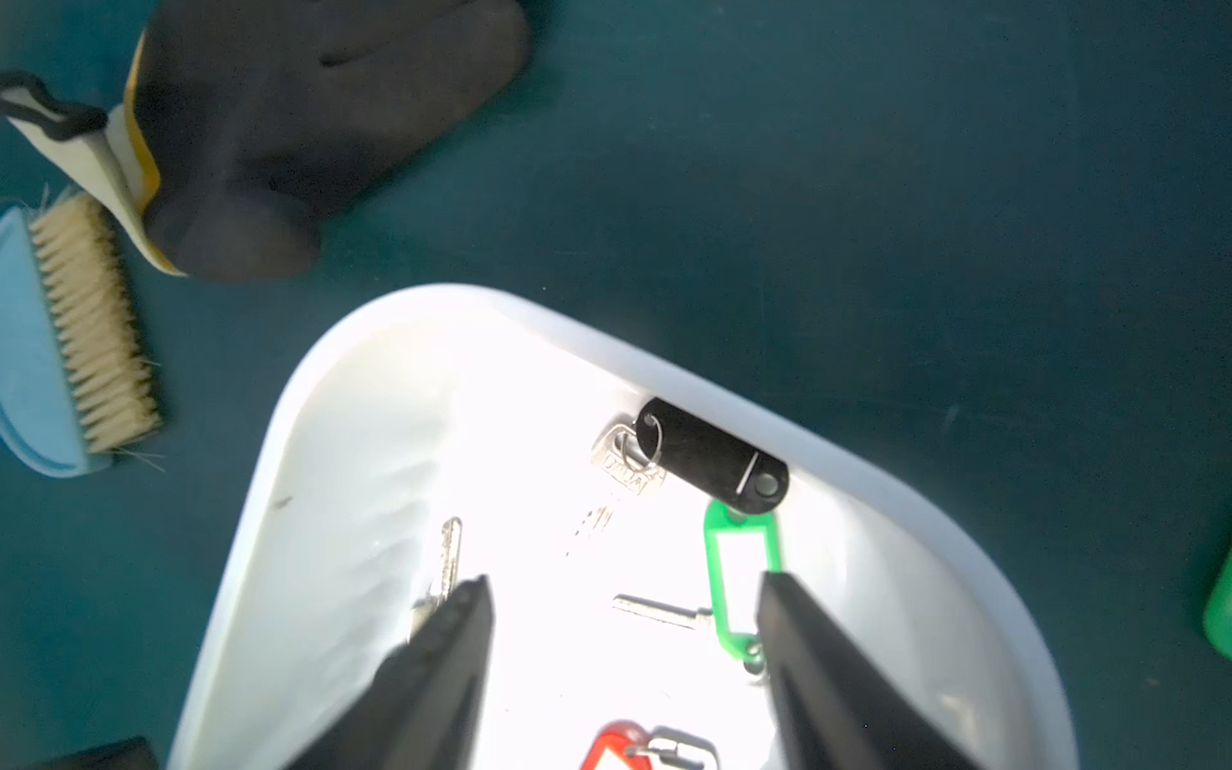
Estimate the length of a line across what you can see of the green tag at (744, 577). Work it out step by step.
Actual size ~ 4.4 cm
Endpoints: (738, 513), (754, 662)
Size in the image = sqrt((754 - 738)**2 + (662 - 513)**2) = 150 px
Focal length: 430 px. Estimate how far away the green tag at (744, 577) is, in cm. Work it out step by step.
Distance = focal length * actual size / size in the image = 430 * 4.4 / 150 = 12.6 cm
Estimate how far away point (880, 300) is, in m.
0.128
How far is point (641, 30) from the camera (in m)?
0.140
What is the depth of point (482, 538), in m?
0.157
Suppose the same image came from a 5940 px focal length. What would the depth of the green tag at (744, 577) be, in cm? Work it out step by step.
Distance = focal length * actual size / size in the image = 5940 * 4.4 / 150 = 174.2 cm
